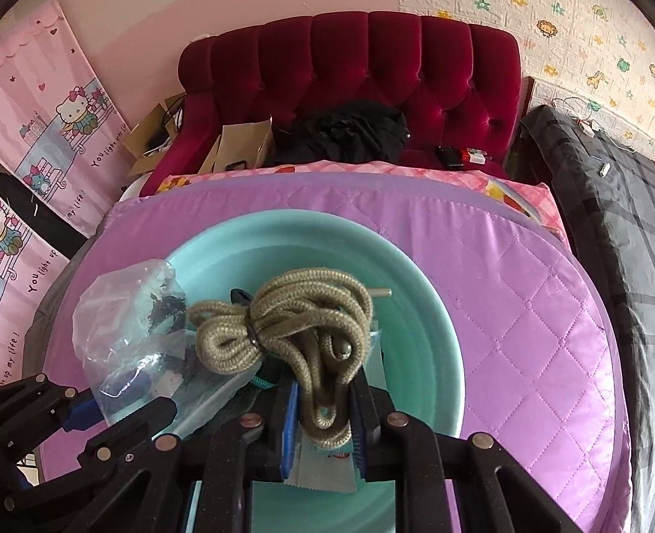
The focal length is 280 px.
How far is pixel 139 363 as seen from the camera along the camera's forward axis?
112mm

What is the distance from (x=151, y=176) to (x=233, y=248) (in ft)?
2.669

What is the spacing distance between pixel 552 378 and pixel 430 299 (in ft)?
0.592

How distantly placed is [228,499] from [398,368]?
6.88 inches

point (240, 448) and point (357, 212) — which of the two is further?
point (357, 212)

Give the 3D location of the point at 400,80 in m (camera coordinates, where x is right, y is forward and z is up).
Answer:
(0.238, 0.760, 0.619)

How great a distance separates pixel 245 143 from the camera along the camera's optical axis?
2.980 feet

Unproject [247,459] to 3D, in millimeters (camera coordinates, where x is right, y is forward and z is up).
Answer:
(-22, 62, -53)

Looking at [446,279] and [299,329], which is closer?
[299,329]

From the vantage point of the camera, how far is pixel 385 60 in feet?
2.386

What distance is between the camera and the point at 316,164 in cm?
42.9

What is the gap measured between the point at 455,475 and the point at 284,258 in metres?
0.209

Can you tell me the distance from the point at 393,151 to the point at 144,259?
28.07 inches

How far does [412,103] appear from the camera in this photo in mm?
807

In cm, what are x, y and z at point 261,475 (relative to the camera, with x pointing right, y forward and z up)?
(-1.8, 6.0, -5.7)

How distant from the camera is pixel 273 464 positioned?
0.200 feet

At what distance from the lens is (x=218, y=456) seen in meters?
0.057

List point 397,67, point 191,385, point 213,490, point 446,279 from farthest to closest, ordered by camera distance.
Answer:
point 397,67
point 446,279
point 191,385
point 213,490

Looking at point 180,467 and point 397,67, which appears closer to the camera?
point 180,467

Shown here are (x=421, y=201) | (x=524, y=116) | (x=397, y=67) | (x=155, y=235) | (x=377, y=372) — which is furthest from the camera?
(x=524, y=116)

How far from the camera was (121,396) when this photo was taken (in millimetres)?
105

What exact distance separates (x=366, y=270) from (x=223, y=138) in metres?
0.967

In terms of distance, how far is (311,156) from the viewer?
77.4cm
